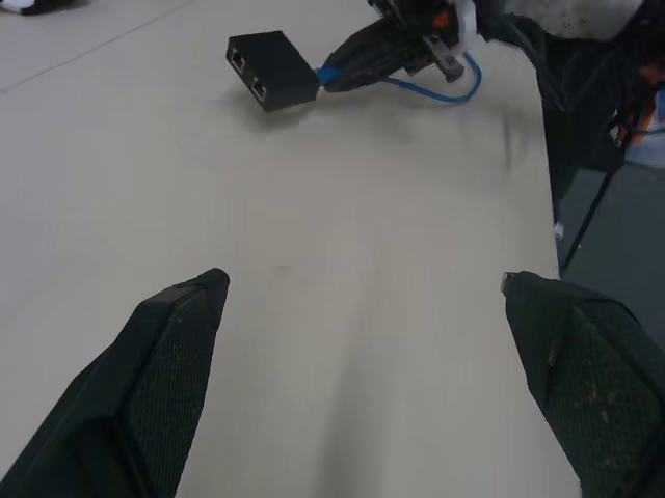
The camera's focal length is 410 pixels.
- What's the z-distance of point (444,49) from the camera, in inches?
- Around 11.7 inches.
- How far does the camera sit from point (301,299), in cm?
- 21.2 centimeters.
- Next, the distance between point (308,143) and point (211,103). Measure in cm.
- Just about 8.3 centimeters.
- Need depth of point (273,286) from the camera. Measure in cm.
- Maybe 21.3 centimeters.
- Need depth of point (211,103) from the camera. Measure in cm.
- It's roughly 31.2 centimeters from the lens.
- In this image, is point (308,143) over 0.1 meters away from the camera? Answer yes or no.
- Yes.
